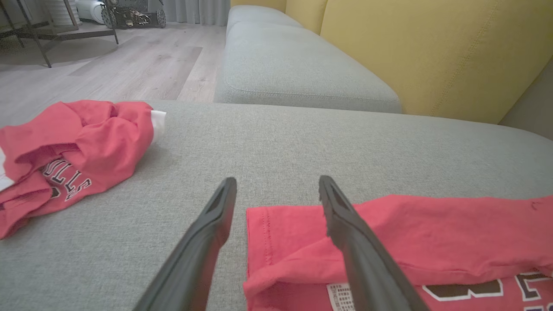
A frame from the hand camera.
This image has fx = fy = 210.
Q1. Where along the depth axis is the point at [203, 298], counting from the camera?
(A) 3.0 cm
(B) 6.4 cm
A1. (B) 6.4 cm

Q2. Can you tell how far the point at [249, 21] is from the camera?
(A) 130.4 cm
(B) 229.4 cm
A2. (A) 130.4 cm

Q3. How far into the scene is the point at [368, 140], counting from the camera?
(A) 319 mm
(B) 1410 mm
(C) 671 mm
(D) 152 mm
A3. (A) 319 mm

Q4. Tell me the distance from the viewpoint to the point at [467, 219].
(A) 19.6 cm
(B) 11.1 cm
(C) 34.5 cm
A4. (A) 19.6 cm

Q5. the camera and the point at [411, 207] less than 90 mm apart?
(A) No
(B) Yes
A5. (A) No

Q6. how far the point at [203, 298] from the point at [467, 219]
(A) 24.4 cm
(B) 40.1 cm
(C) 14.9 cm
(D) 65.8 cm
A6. (A) 24.4 cm

